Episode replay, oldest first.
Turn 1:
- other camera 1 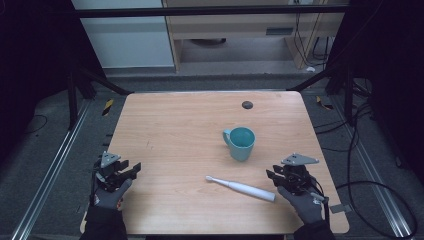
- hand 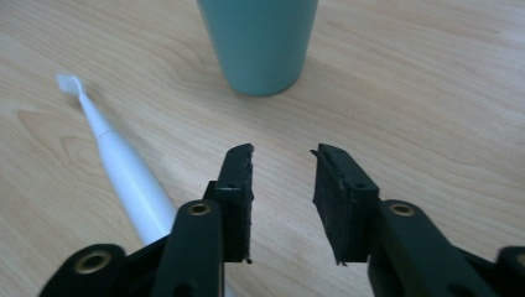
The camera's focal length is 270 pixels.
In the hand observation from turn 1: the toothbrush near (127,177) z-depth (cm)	16.8
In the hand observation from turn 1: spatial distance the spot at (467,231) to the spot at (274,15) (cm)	16.9
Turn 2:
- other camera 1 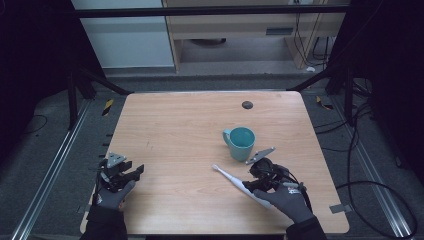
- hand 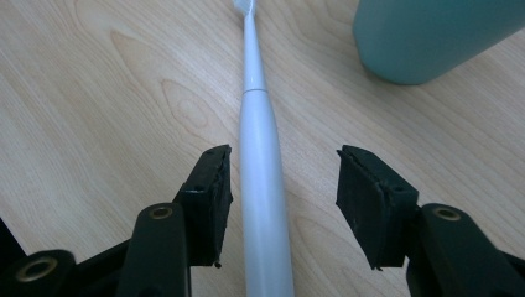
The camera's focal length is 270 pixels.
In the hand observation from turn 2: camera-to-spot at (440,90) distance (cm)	17.8
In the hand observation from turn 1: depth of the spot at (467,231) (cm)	15.8
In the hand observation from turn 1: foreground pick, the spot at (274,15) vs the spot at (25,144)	spot at (274,15)
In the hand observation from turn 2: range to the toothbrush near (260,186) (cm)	14.9
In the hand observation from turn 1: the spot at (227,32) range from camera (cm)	16.6
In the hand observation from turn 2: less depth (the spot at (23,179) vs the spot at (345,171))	spot at (345,171)
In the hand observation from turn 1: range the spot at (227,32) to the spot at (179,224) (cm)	13.6
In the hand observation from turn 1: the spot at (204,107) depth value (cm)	21.5
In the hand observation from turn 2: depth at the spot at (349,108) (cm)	17.7
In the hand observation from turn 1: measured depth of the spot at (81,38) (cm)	27.0
